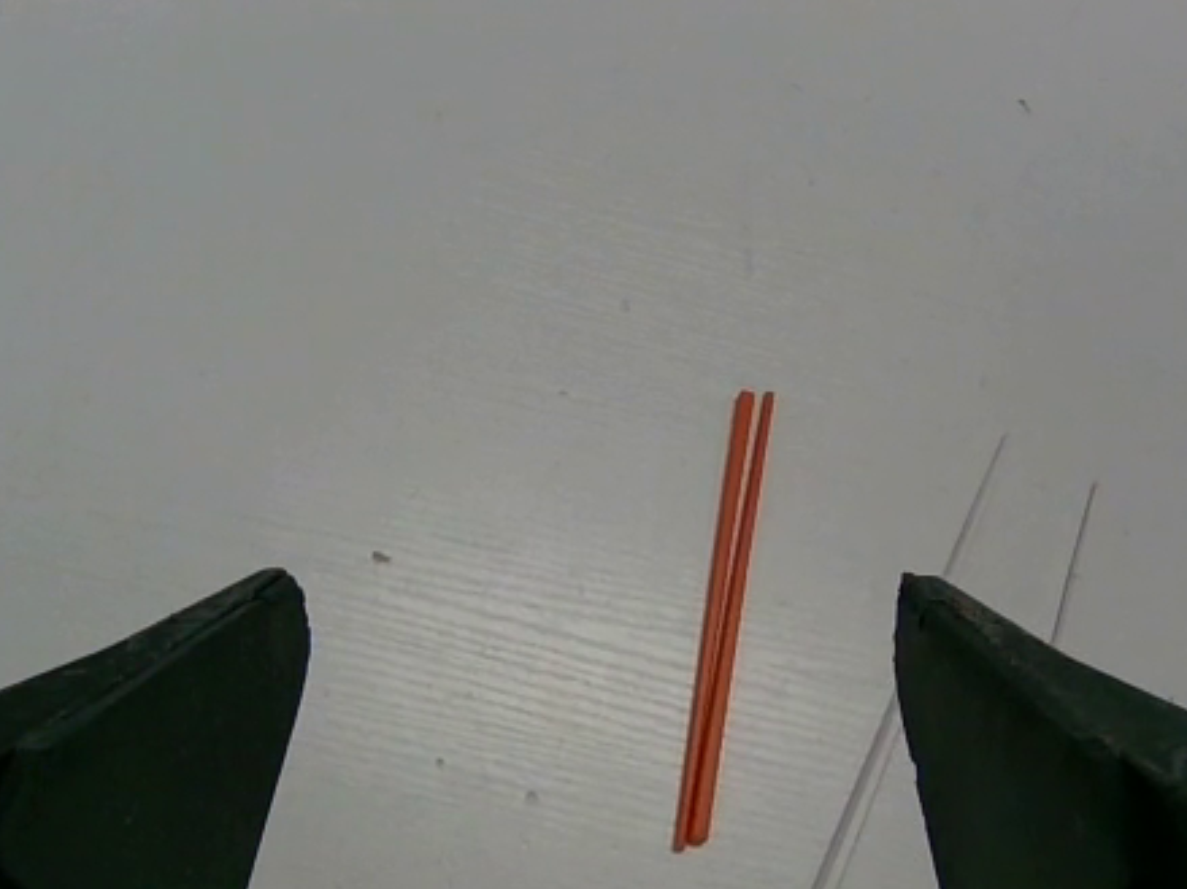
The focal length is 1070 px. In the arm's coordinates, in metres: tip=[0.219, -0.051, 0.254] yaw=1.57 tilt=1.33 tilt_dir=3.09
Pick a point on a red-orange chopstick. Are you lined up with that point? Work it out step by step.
Red-orange chopstick: pixel (742, 406)
Spot straight below the gripper: (473, 825)
Error right in the image ≈ 0.101 m
Error up in the image ≈ 0.172 m
Image right, in the arm's axes = (cos(yaw), sin(yaw)) = (cos(1.57), sin(1.57)) = (0.001, 1.000)
Image up, in the arm's axes = (-sin(yaw), cos(yaw)) = (-1.000, 0.001)
Move = error right × image right + error up × image up = 0.101 × (0.001, 1.000) + 0.172 × (-1.000, 0.001) = (-0.172, 0.101) m
New position = tip + move = (0.219, -0.051) + (-0.172, 0.101) = (0.047, 0.050) m
Length of the move = √((-0.172)² + 0.101²) = 0.199 m
Lined up (within 0.02 m)? 0.199 ≥ 0.02, so no
